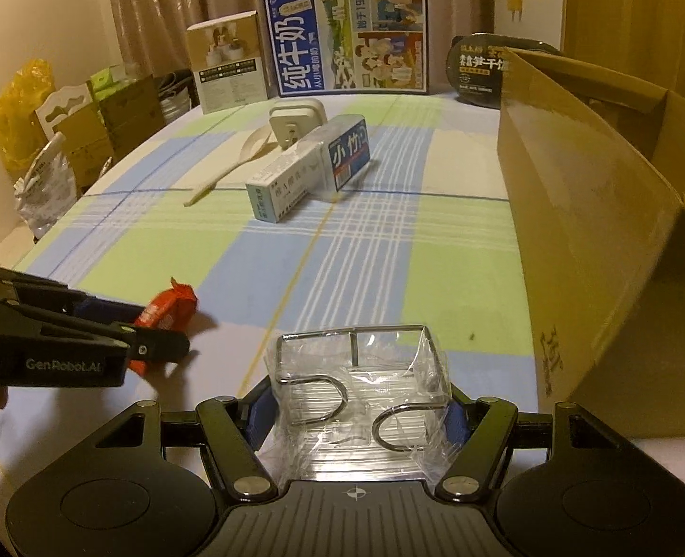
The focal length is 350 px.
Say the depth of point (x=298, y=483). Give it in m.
roughly 0.057 m
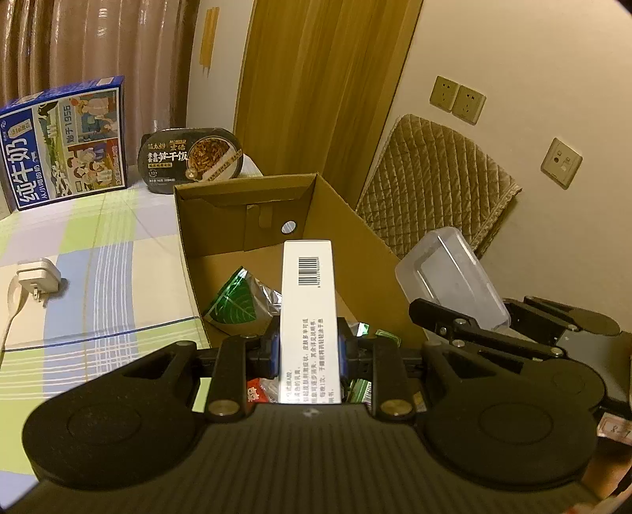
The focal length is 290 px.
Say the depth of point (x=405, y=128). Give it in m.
roughly 0.762 m
